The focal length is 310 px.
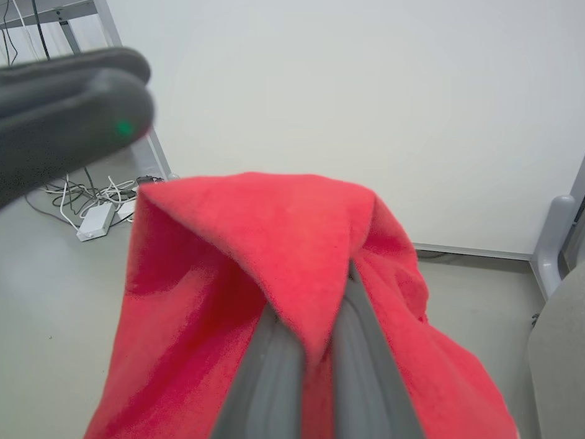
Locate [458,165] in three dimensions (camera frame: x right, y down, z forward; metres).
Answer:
(0.340, -0.111, 0.591)

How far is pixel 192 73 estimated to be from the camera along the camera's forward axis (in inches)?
27.16

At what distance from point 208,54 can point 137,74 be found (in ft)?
2.199

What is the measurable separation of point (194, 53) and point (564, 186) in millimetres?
810

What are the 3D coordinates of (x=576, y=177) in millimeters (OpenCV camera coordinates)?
(546, -81, 519)

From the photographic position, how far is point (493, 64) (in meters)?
0.472

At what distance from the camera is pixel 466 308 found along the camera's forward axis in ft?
2.150

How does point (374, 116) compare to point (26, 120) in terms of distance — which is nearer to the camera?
point (26, 120)

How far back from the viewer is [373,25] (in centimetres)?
50.8

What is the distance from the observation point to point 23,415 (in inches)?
24.79

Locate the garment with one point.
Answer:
(273, 233)

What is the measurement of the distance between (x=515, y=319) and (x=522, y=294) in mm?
81

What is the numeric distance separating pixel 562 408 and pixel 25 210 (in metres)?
1.907

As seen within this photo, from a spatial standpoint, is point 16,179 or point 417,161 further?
point 417,161

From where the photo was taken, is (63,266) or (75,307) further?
(63,266)

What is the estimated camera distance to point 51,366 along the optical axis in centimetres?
72.2

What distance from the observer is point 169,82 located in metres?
0.725

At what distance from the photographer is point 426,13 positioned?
1.538 feet
